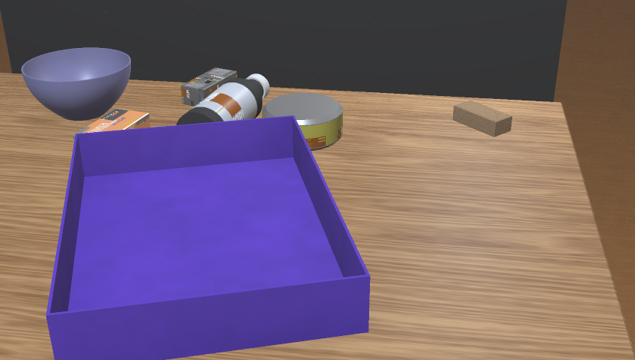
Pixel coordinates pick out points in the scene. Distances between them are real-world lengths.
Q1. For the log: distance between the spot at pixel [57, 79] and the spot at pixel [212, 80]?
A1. 18.1 centimeters.

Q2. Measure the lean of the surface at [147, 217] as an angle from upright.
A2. 90°.

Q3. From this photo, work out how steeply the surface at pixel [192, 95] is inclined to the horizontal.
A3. 90°.

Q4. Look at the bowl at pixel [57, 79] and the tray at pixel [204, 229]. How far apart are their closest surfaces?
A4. 11.5 centimeters.

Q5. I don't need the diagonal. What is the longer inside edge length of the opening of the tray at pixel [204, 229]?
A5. 28.3 centimeters.

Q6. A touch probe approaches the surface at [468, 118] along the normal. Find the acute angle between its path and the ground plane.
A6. 0°.

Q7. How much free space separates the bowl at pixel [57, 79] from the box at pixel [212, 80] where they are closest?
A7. 5.9 centimeters.

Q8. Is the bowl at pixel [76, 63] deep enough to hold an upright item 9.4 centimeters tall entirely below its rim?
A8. No.

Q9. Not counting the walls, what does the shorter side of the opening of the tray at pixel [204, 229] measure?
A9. 20.3 centimeters.

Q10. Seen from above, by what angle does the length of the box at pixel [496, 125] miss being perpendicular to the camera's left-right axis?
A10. 37°.

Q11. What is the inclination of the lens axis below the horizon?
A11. 27°.

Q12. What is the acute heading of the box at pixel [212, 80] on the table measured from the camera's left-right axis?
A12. 63°.

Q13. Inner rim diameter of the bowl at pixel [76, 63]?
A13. 11.5 centimeters.

